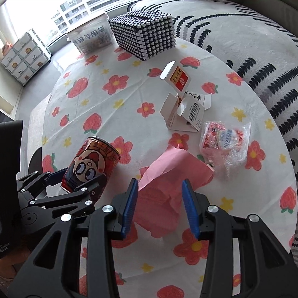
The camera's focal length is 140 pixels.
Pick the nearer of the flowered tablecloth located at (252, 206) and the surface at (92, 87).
The flowered tablecloth located at (252, 206) is in front.
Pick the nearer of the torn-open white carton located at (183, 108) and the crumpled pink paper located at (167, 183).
The crumpled pink paper is in front.
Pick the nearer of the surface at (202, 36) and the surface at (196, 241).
The surface at (196, 241) is in front.
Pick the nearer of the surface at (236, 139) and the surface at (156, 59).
The surface at (236, 139) is in front.
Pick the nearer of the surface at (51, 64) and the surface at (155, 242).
The surface at (155, 242) is in front.
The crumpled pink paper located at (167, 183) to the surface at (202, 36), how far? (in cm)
The distance is about 48.0 cm.
